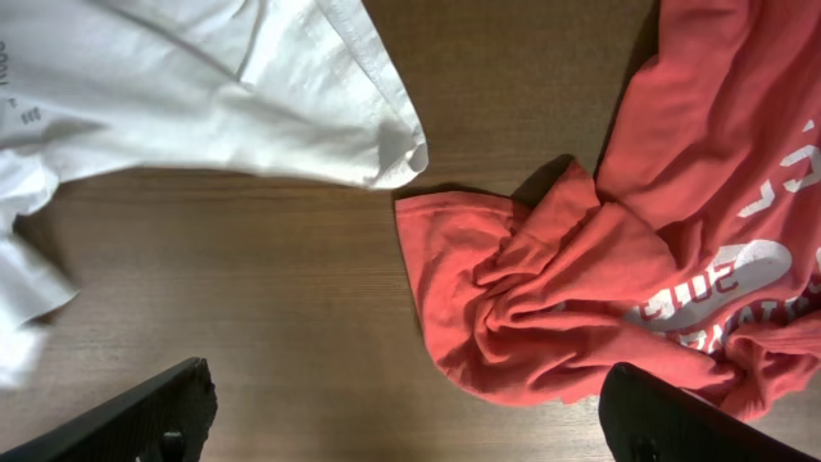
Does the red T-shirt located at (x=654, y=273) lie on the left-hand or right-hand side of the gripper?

To bring the tool in line with the red T-shirt located at (x=654, y=273), nudge it right.

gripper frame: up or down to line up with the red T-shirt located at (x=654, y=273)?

To aim directly at the red T-shirt located at (x=654, y=273), the end effector must shift, in its own frame, down.

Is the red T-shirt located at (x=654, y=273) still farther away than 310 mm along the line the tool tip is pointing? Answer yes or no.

no

